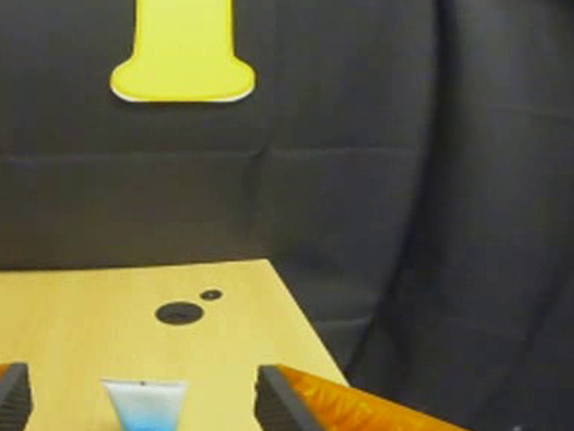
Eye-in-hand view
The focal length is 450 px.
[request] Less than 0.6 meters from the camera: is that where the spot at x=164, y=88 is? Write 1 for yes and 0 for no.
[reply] 1
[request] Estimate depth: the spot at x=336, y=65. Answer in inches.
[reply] Around 20.9 inches.
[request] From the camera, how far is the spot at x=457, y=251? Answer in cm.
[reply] It's 64.3 centimeters away.
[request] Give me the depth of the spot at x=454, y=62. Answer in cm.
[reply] 57.7 centimeters or so.
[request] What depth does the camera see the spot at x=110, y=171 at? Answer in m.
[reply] 0.487 meters from the camera.
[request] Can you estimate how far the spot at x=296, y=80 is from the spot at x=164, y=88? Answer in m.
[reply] Roughly 0.160 meters in a straight line.
